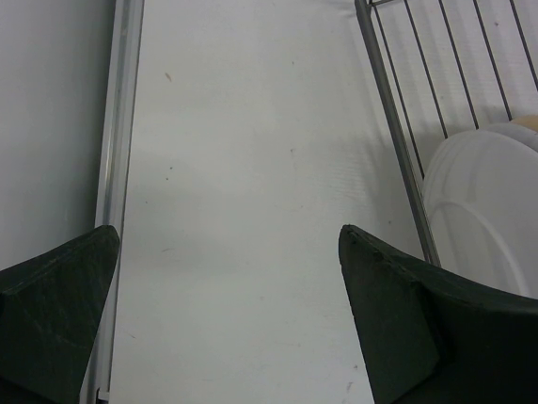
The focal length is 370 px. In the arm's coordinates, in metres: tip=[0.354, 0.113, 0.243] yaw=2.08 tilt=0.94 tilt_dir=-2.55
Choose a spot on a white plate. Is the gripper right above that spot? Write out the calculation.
White plate: at (480, 187)
Going straight down, the gripper lands at: (262, 218)
Gap right in the picture ≈ 0.153 m
Gap up in the picture ≈ 0.022 m
Picture right, in the arm's axes = (cos(yaw), sin(yaw)) = (cos(2.08), sin(2.08)) = (-0.487, 0.873)
Picture up, in the arm's axes = (-sin(yaw), cos(yaw)) = (-0.873, -0.487)
Move = gap right * picture right + gap up * picture up = 0.153 * (-0.487, 0.873) + 0.022 * (-0.873, -0.487) = (-0.094, 0.123) m
New position = tip + move = (0.354, 0.113) + (-0.094, 0.123) = (0.260, 0.236) m
Length of the move = sqrt((-0.094)^2 + 0.123^2) = 0.155 m
Lined up (within 0.02 m)? 0.155 >= 0.02, so no
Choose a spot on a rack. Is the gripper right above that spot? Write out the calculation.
Rack: at (455, 45)
Going straight down, the gripper lands at: (262, 218)
Gap right in the picture ≈ 0.196 m
Gap up in the picture ≈ 0.170 m
Picture right, in the arm's axes = (cos(yaw), sin(yaw)) = (cos(2.08), sin(2.08)) = (-0.487, 0.873)
Picture up, in the arm's axes = (-sin(yaw), cos(yaw)) = (-0.873, -0.487)
Move = gap right * picture right + gap up * picture up = 0.196 * (-0.487, 0.873) + 0.170 * (-0.873, -0.487) = (-0.244, 0.088) m
New position = tip + move = (0.354, 0.113) + (-0.244, 0.088) = (0.110, 0.201) m
Length of the move = sqrt((-0.244)^2 + 0.088^2) = 0.259 m
Lined up (within 0.02 m)? 0.259 >= 0.02, so no
